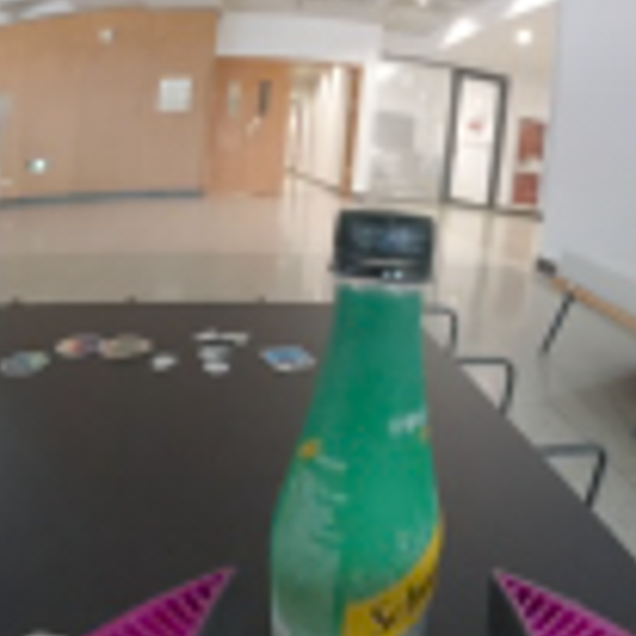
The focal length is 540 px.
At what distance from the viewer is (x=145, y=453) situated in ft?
1.335

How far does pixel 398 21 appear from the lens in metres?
6.742

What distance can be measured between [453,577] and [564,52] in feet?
12.173

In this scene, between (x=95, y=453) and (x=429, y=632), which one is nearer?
(x=429, y=632)

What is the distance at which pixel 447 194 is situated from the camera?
718.7 centimetres

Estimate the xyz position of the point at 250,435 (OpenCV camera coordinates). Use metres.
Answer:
(-0.059, 0.098, 0.449)

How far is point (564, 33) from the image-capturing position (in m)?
3.014

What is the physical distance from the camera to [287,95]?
705.4 centimetres

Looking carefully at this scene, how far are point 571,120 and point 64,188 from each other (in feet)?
20.212

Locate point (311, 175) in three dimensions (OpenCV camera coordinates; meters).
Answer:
(-0.109, -1.986, 7.362)

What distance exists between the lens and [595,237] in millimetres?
2822

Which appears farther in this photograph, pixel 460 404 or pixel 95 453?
pixel 460 404

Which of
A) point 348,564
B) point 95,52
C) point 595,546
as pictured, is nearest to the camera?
point 348,564

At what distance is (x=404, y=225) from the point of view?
0.153 meters

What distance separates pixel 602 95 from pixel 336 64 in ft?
16.541

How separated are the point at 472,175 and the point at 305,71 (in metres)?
2.730

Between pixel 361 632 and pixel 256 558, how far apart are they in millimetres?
145

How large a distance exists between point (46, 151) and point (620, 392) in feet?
23.654

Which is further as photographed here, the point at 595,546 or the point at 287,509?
the point at 595,546

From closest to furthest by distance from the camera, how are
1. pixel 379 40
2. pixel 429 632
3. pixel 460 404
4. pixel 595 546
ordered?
pixel 429 632 < pixel 595 546 < pixel 460 404 < pixel 379 40

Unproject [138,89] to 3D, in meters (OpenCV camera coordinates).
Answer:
(-2.423, -3.088, 6.492)

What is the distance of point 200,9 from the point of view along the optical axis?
6386 millimetres

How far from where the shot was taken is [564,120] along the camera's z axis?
122.57 inches
